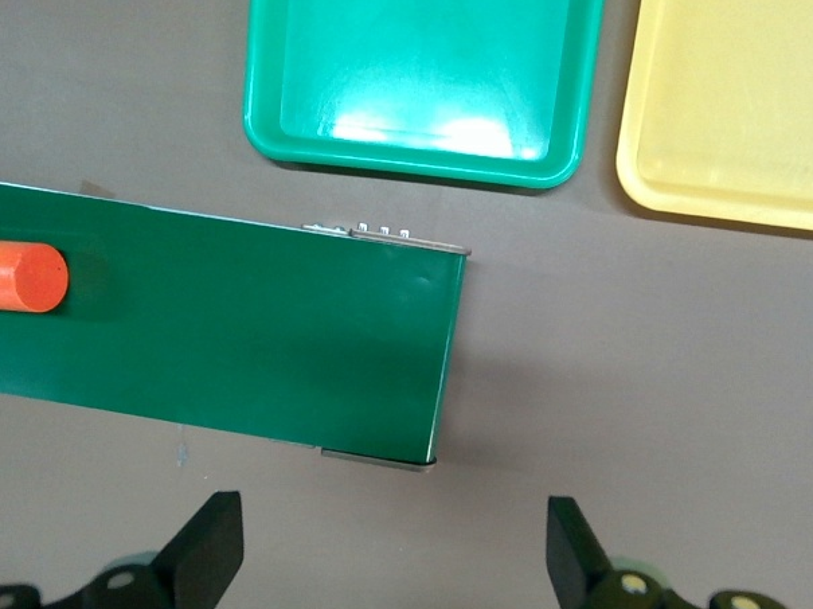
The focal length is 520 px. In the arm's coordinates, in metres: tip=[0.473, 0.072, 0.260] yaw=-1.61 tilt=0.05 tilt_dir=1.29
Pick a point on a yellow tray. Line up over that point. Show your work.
Yellow tray: at (742, 121)
Where the gripper would land: (428, 376)
Gap right in the image ~ 0.238 m
Gap up in the image ~ 0.180 m
Image right, in the arm's axes = (cos(yaw), sin(yaw)) = (cos(-1.61), sin(-1.61)) = (-0.039, -0.999)
Image up, in the arm's axes = (-sin(yaw), cos(yaw)) = (0.999, -0.039)
Move = gap right * image right + gap up * image up = 0.238 * (-0.039, -0.999) + 0.180 * (0.999, -0.039) = (0.171, -0.245) m
New position = tip + move = (0.473, 0.072) + (0.171, -0.245) = (0.644, -0.173) m
Distance to move = sqrt(0.171**2 + (-0.245)**2) = 0.299 m
Lined up before the move (within 0.02 m)? 0.299 >= 0.02, so no
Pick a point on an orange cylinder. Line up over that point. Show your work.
Orange cylinder: at (34, 273)
Where the gripper would land: (428, 376)
Gap right in the image ~ -0.252 m
Gap up in the image ~ 0.075 m
Image right, in the arm's axes = (cos(yaw), sin(yaw)) = (cos(-1.61), sin(-1.61)) = (-0.039, -0.999)
Image up, in the arm's axes = (-sin(yaw), cos(yaw)) = (0.999, -0.039)
Move = gap right * image right + gap up * image up = -0.252 * (-0.039, -0.999) + 0.075 * (0.999, -0.039) = (0.085, 0.249) m
New position = tip + move = (0.473, 0.072) + (0.085, 0.249) = (0.558, 0.321) m
Distance to move = sqrt(0.085**2 + 0.249**2) = 0.263 m
Lined up before the move (within 0.02 m)? 0.263 >= 0.02, so no
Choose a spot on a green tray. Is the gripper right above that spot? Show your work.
Green tray: at (444, 85)
Where the gripper would land: (428, 376)
Gap right in the image ~ 0.013 m
Gap up in the image ~ 0.214 m
Image right, in the arm's axes = (cos(yaw), sin(yaw)) = (cos(-1.61), sin(-1.61)) = (-0.039, -0.999)
Image up, in the arm's axes = (-sin(yaw), cos(yaw)) = (0.999, -0.039)
Move = gap right * image right + gap up * image up = 0.013 * (-0.039, -0.999) + 0.214 * (0.999, -0.039) = (0.213, -0.021) m
New position = tip + move = (0.473, 0.072) + (0.213, -0.021) = (0.686, 0.051) m
Distance to move = sqrt(0.213**2 + (-0.021)**2) = 0.214 m
Lined up (within 0.02 m)? 0.214 >= 0.02, so no
